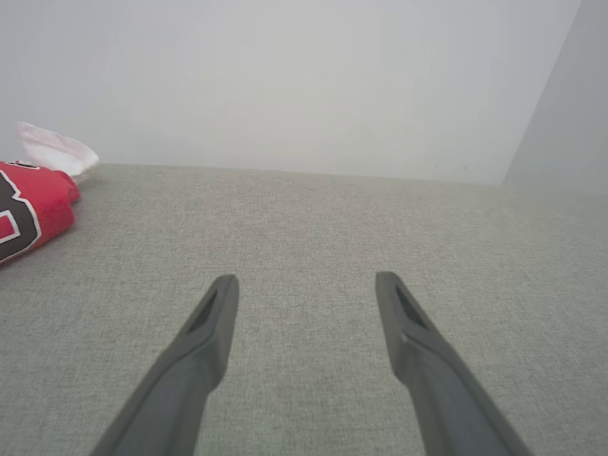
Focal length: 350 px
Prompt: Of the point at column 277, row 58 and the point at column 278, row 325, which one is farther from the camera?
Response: the point at column 277, row 58

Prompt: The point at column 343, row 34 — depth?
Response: 56.3 centimeters

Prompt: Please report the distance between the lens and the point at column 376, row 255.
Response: 29.6 centimeters

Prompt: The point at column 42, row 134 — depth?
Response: 37.3 centimeters

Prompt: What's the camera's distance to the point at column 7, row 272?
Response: 25.0 centimeters

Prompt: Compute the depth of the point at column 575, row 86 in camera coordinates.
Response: 66.7 centimeters

